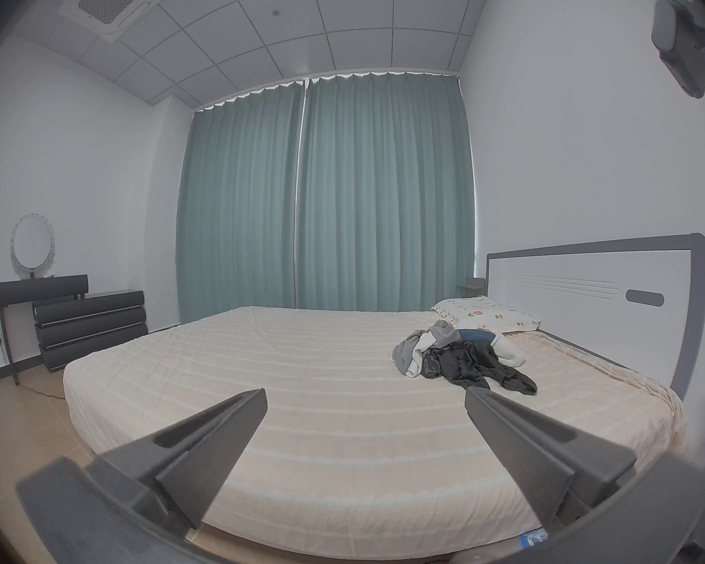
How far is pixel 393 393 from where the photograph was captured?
0.54 metres

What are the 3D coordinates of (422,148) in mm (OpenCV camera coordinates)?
(658, -1292, 1840)

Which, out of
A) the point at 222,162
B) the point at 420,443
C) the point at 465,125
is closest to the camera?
the point at 420,443

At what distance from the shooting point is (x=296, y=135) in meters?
1.98

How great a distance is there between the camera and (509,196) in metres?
1.20

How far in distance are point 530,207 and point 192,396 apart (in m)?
1.72

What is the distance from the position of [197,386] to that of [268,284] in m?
1.68

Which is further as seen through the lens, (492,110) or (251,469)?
(492,110)

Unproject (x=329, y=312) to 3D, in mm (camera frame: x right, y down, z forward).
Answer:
(-173, 233, 1626)

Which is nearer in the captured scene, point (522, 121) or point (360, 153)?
point (522, 121)

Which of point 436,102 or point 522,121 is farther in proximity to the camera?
point 436,102

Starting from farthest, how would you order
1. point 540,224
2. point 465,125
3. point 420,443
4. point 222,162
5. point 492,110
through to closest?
point 222,162 → point 465,125 → point 492,110 → point 540,224 → point 420,443

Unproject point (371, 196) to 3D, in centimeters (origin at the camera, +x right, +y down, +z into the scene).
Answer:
(16.8, -79.6, 193.7)

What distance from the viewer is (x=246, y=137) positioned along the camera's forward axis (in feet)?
6.73

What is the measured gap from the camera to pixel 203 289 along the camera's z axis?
2.24 metres

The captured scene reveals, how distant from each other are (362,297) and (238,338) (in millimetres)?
1242

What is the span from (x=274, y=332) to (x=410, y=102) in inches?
96.42

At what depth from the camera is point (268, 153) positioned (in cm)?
203.2

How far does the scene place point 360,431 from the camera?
40.0cm

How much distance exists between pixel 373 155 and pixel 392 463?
221.2 centimetres

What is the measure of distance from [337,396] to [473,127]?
240.4 centimetres

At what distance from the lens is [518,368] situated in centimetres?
60.0

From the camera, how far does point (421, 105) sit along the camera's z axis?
179.7 cm
